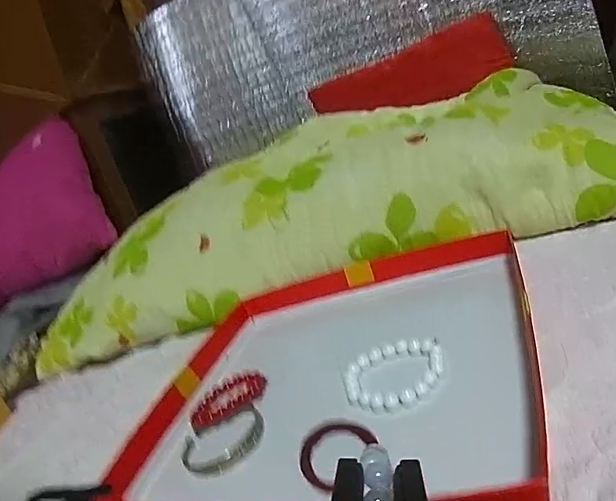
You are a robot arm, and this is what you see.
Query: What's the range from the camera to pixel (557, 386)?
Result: 23.1 centimeters.
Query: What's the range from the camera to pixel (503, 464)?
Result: 19.2 centimeters.
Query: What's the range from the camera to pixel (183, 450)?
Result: 31.4 centimeters.
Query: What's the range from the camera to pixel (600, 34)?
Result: 75.1 centimeters.
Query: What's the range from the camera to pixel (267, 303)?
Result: 47.2 centimeters.
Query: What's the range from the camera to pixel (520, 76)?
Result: 67.4 centimeters.
